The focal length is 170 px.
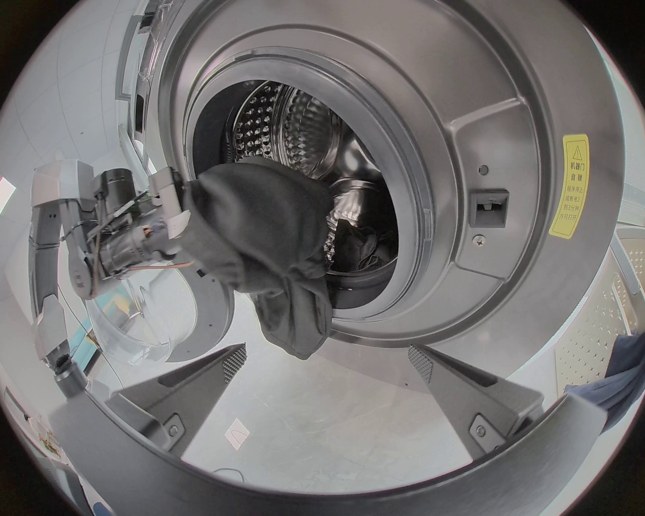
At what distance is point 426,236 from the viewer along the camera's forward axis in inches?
3.99

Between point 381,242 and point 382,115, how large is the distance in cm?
26.7

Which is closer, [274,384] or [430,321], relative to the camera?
[430,321]

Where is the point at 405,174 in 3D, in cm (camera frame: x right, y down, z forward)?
(4.4, -4.4, 8.3)

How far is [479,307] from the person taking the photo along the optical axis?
0.12m

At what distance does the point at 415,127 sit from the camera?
0.07 m

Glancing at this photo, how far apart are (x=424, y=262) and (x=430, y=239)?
0.02 metres

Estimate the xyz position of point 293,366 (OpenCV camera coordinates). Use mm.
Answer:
(-93, 354, 503)

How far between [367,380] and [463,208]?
1.588ft

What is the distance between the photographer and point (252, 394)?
448 millimetres

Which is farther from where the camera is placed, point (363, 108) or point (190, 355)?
point (190, 355)

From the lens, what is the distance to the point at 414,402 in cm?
31.2

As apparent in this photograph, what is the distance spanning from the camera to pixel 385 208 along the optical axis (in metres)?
0.41

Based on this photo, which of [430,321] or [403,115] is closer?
[403,115]

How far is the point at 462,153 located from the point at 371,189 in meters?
0.35

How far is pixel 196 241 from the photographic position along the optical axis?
0.14 meters

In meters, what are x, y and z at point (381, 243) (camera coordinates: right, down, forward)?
(0.111, -0.026, 0.319)

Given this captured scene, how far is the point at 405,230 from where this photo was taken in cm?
10.6

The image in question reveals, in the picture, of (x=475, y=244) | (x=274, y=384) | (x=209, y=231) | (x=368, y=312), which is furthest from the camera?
(x=274, y=384)

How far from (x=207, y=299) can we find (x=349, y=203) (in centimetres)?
41.6

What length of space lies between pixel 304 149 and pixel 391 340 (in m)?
0.47

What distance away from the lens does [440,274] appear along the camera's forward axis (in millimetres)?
118

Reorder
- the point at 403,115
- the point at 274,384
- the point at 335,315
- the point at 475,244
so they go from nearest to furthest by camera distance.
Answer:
1. the point at 403,115
2. the point at 475,244
3. the point at 335,315
4. the point at 274,384
